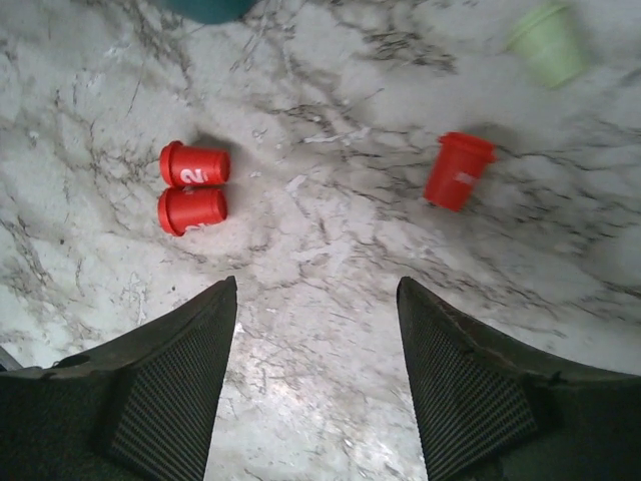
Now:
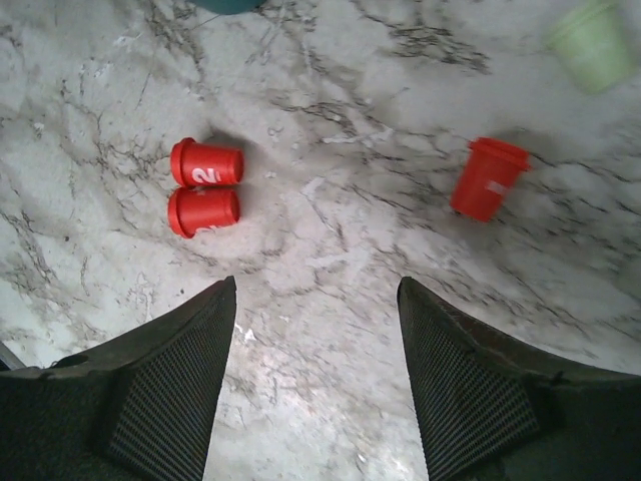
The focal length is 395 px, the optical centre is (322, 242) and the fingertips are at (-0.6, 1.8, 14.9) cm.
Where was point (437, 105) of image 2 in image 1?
[410, 104]
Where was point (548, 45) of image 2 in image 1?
[508, 46]
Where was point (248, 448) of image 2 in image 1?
[240, 437]
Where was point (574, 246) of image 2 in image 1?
[541, 232]
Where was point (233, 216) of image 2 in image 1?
[220, 214]
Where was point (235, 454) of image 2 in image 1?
[227, 444]
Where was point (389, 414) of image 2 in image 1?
[373, 399]
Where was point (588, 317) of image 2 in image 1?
[556, 298]
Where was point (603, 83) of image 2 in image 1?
[558, 79]
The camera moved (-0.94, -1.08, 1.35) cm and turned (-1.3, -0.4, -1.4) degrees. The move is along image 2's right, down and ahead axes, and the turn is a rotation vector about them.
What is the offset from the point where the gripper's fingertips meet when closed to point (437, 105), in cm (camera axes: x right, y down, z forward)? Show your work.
In image 1: (410, 104)
Lens distortion: small
Without the rotation = (410, 104) rotated by (1.3, 0.4, 1.4) degrees = (417, 96)
Shift in x = 417 - 437 = -20 px
Pixels from centre = 417 - 322 = 95 px
Depth = (focal length · move right - pixels from centre · move ahead) / shift = (395 · (-0.94) - 95 · 1.35) / (-20) = (-371.3 - 128.25) / (-20) = -499.55 / (-20) = 25.0 cm
Right of the camera = (x - centre x) · depth / focal length = (437 - 322) · 25.0 / 395 = 7.3 cm
Down from the camera = (y - centre y) · depth / focal length = (105 - 242) · 25.0 / 395 = -8.7 cm
Offset = (right, down, depth) - fingertips = (7.3, -8.7, 25.0) - (-0.6, 1.8, 14.9) = (7.9, -10.5, 10.1) cm
Is that point where the fingertips would close? no
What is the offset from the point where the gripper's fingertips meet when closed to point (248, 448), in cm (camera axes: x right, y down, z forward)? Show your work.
In image 1: (240, 437)
Lens distortion: small
Without the rotation = (240, 437) rotated by (1.3, 0.4, 1.4) degrees = (239, 424)
Shift in y = 424 - 448 = -24 px
Pixels from centre = 424 - 242 = 182 px
Depth = (focal length · move down - pixels from centre · move ahead) / shift = (395 · (-1.08) - 182 · 1.35) / (-24) = (-426.6 - 245.7) / (-24) = -672.3 / (-24) = 28.0 cm
Right of the camera = (x - centre x) · depth / focal length = (248 - 322) · 28.0 / 395 = -5.2 cm
Down from the camera = (y - centre y) · depth / focal length = (448 - 242) · 28.0 / 395 = 14.6 cm
Offset = (right, down, depth) - fingertips = (-5.2, 14.6, 28.0) - (-0.6, 1.8, 14.9) = (-4.6, 12.8, 13.1) cm
Is that point where the fingertips would close? no
